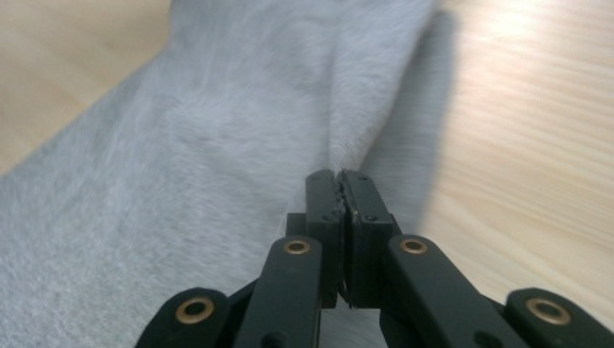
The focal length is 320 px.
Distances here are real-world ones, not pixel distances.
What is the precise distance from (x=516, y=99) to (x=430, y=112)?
5.0cm

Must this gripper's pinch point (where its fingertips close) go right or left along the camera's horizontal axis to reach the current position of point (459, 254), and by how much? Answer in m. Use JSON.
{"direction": "right", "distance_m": 0.060}

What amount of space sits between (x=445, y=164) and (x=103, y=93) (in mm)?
253

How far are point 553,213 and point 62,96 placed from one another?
1.108ft

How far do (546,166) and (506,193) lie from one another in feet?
0.09

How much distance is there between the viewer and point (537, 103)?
0.590 feet

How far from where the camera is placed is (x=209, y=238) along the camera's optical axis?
0.516 feet

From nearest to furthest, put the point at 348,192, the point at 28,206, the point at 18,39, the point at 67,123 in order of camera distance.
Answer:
the point at 348,192 < the point at 28,206 < the point at 67,123 < the point at 18,39

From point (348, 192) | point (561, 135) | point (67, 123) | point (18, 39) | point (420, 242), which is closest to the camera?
point (420, 242)

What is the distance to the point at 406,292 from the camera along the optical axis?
0.199 feet

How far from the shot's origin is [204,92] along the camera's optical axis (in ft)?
0.72

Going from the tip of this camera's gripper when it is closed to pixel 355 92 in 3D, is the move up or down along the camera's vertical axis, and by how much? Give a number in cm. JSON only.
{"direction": "up", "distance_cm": 5.4}

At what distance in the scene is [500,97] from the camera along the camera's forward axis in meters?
0.19

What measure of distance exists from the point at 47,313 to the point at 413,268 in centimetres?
18.0

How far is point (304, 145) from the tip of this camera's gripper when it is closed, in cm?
7.1

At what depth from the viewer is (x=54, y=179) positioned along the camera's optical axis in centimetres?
19.8

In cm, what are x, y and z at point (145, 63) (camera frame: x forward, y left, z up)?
(25.7, 13.2, 9.1)

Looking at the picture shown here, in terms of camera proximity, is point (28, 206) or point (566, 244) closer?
point (566, 244)

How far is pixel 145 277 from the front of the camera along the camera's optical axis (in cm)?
14.7

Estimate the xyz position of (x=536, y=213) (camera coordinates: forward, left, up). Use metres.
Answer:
(0.145, -0.107, -0.019)

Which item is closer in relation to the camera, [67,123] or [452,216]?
[452,216]

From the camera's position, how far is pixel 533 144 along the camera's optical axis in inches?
6.51

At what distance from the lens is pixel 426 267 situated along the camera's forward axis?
6.3 cm

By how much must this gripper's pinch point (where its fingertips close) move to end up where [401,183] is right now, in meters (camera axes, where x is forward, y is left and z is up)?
(0.051, -0.041, 0.002)

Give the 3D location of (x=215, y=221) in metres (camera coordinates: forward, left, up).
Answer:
(0.163, 0.047, -0.025)

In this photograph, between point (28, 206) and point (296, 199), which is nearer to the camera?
point (296, 199)

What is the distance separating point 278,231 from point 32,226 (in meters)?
0.15
